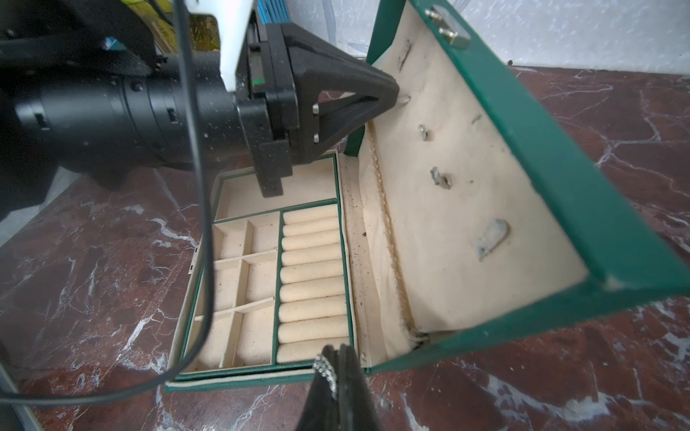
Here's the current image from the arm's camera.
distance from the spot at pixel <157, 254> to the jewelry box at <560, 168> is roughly 438 mm
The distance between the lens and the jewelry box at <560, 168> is 66 mm.
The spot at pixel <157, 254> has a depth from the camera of 354 mm.
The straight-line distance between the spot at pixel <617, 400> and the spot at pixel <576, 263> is 228 mm.
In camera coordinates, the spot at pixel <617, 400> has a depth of 189 mm.
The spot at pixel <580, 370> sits 202 mm from the camera.
